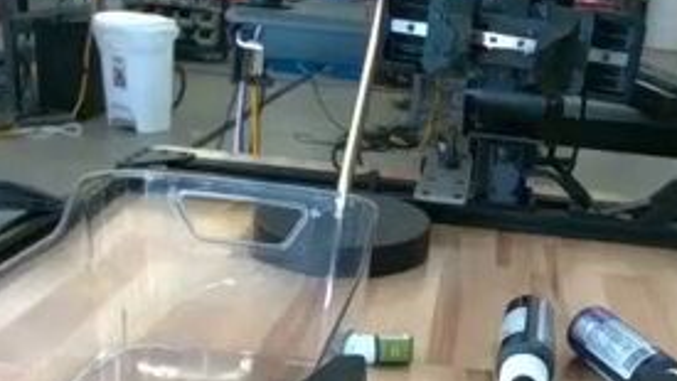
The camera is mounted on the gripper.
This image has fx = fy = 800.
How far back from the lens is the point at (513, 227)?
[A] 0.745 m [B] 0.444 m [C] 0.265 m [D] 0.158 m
[A] 0.745 m
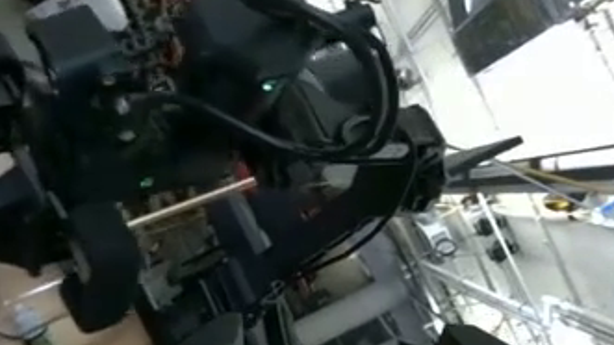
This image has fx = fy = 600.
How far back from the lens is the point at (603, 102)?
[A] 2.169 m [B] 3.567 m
[B] 3.567 m
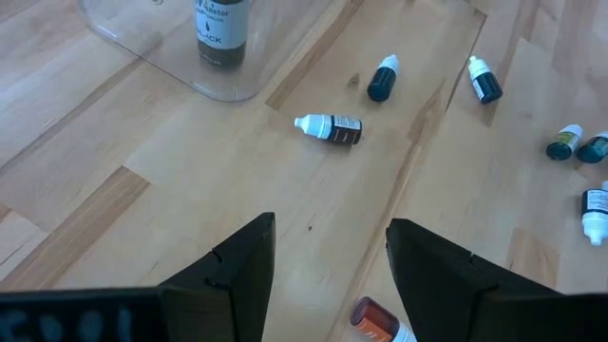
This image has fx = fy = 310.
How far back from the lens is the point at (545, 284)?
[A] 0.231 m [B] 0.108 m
[A] 0.231 m
